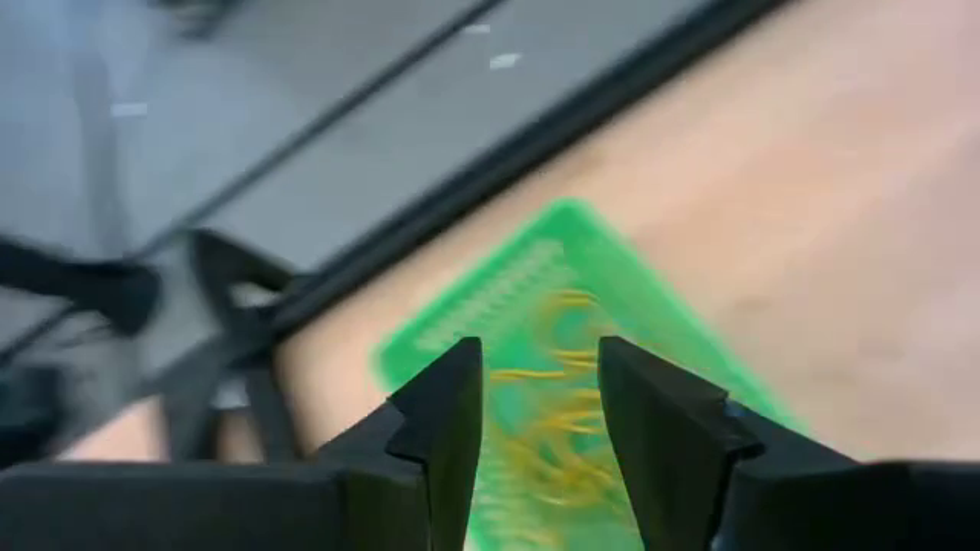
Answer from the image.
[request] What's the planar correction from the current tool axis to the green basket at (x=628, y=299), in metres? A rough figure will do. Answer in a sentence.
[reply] To center the green basket at (x=628, y=299) on the tool axis, the gripper moves 0.05m to the right and 0.03m down.
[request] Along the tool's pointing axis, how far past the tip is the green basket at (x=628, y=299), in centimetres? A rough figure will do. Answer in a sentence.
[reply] Along the gripper's pointing direction, the green basket at (x=628, y=299) lies ahead of the fingertips by 11cm.
